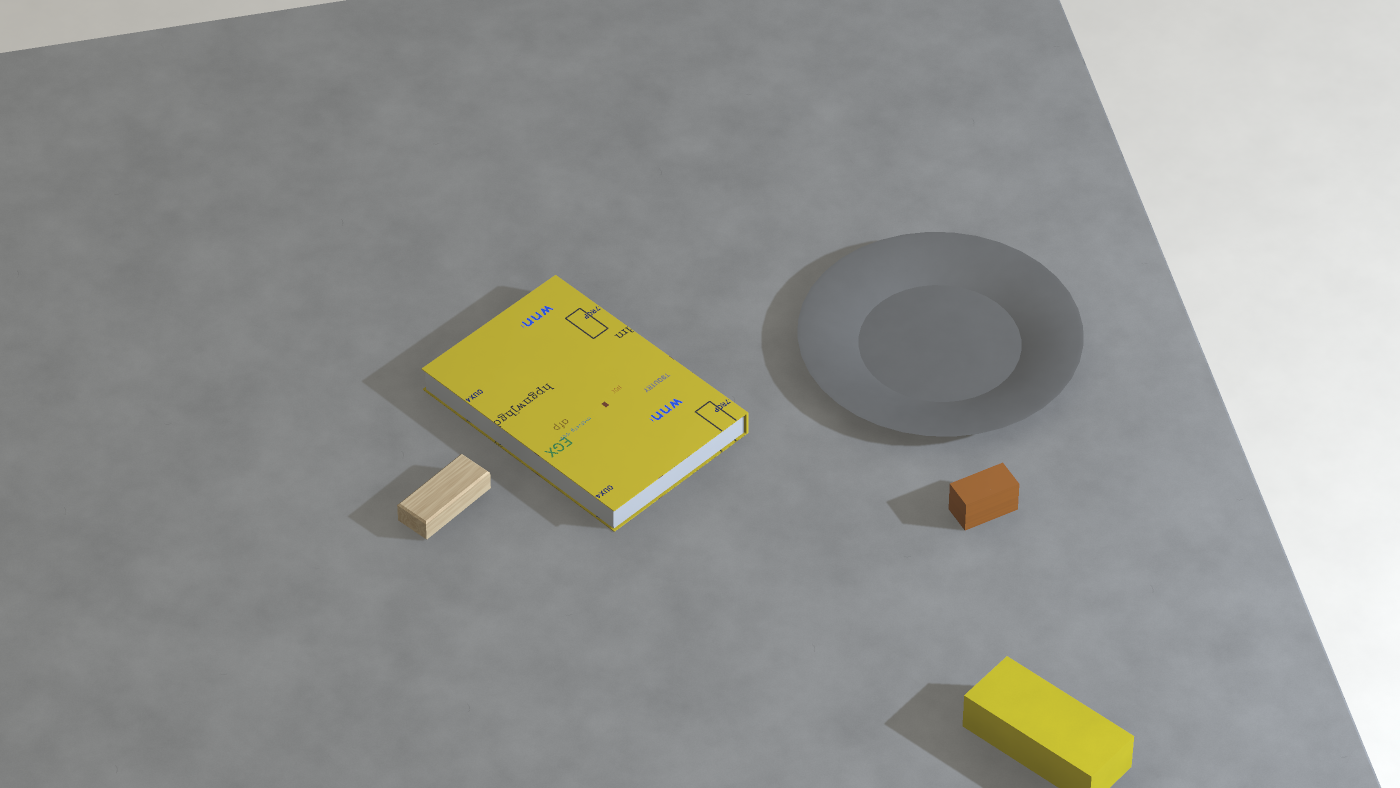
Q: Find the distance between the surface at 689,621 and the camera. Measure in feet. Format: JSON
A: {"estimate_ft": 12.2}
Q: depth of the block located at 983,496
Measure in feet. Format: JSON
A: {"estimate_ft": 12.4}
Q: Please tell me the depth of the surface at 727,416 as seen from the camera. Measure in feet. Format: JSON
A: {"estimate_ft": 12.6}
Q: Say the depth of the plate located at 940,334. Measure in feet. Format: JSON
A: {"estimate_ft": 12.9}
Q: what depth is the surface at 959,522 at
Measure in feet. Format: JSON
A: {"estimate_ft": 12.4}
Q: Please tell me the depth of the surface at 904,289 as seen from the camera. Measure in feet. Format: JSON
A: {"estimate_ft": 13.0}
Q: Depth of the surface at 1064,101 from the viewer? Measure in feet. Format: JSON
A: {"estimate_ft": 13.4}
